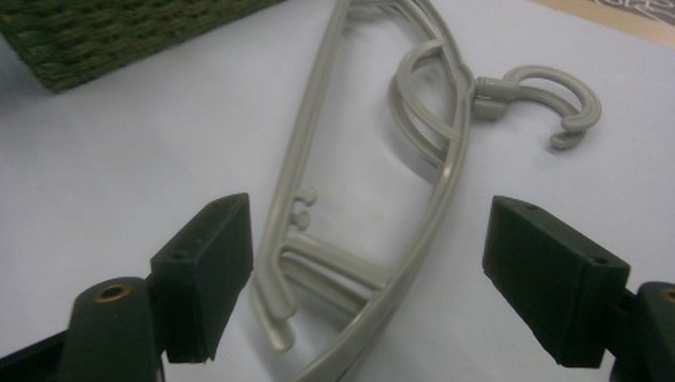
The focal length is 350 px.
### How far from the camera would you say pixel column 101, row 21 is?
It's roughly 27.7 cm from the lens.

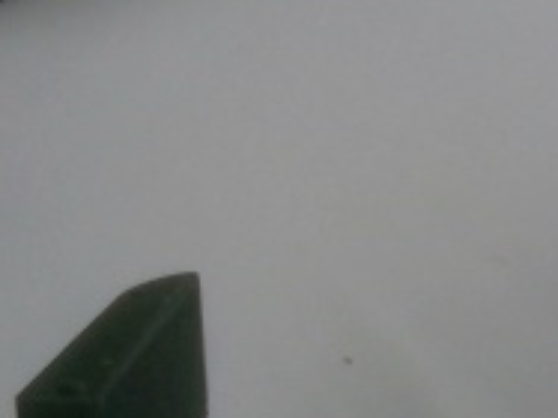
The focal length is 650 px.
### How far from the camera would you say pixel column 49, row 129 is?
It's roughly 27.9 cm from the lens.

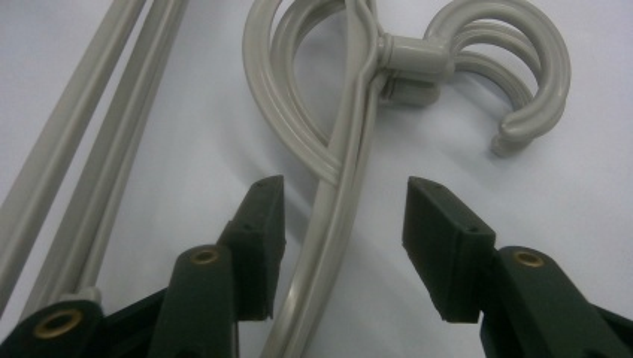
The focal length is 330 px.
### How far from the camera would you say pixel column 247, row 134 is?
It's roughly 15.7 cm from the lens.

